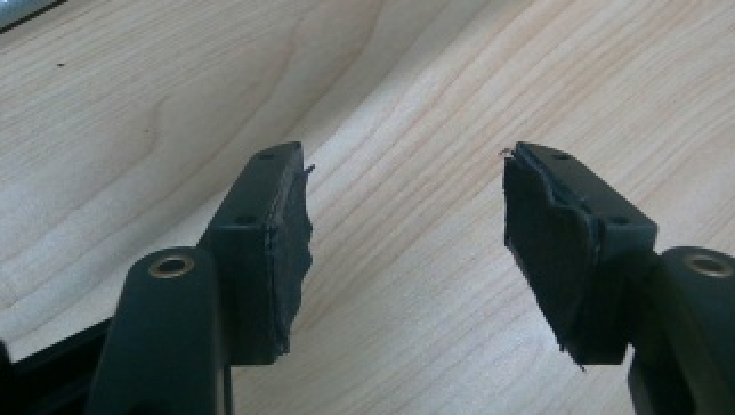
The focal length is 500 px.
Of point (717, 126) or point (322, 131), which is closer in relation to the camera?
point (322, 131)

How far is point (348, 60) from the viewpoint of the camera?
16.9 centimetres

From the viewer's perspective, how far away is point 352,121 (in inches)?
6.44

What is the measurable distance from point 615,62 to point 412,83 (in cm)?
8.0

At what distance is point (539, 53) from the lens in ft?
0.59

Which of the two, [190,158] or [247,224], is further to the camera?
[190,158]

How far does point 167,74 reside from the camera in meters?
0.16

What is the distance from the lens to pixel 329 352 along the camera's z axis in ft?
0.47

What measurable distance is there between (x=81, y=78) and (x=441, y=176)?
4.66 inches

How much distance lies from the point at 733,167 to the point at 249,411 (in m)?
0.19

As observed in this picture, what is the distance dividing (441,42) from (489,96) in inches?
1.03

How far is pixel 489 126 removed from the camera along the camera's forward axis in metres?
0.17

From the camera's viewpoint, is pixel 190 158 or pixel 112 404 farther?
pixel 190 158

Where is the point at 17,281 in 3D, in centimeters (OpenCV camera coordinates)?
(-9.7, 2.1, 13.9)

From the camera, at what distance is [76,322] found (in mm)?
138

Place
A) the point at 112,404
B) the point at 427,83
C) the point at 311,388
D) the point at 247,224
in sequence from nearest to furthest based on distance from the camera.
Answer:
the point at 112,404 < the point at 247,224 < the point at 311,388 < the point at 427,83

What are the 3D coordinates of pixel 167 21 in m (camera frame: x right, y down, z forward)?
(-0.066, -0.062, 0.164)

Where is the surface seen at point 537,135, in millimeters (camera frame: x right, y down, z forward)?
(59, -25, 172)

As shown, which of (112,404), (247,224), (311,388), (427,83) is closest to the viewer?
(112,404)

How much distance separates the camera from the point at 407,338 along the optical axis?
0.487 feet

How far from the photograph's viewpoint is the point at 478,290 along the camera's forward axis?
0.15 metres

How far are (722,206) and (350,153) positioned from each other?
13.4 cm

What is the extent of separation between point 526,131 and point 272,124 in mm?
87
